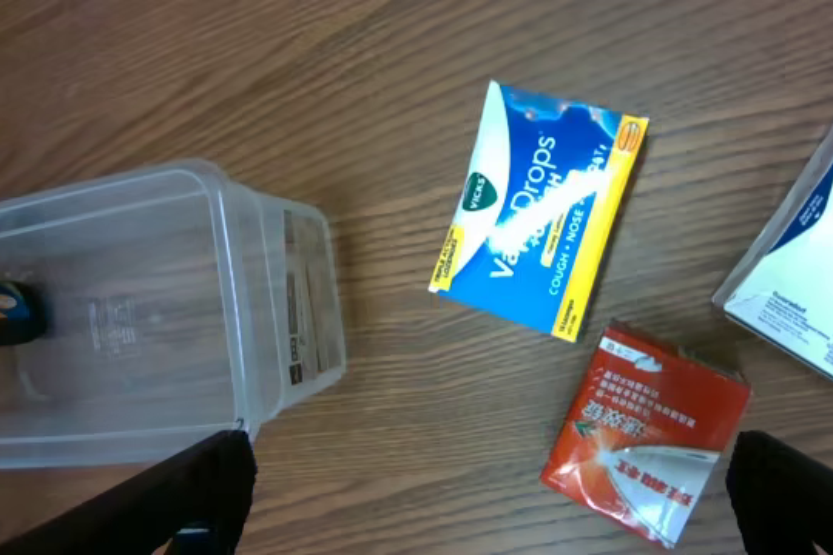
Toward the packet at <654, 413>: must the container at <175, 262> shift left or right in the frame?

Right

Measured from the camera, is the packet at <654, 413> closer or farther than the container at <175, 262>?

Closer

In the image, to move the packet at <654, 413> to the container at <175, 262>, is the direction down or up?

Up

